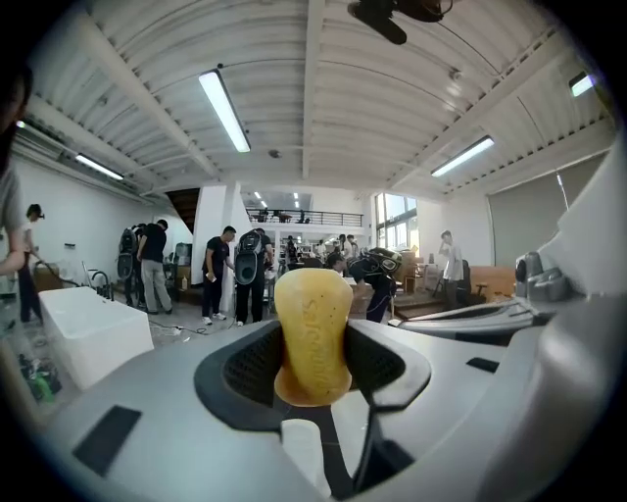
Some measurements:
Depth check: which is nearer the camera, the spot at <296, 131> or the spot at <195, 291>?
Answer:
spot at <296, 131>
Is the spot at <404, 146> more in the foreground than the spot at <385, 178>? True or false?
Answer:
True.
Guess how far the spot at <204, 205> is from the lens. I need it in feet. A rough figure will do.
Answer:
10
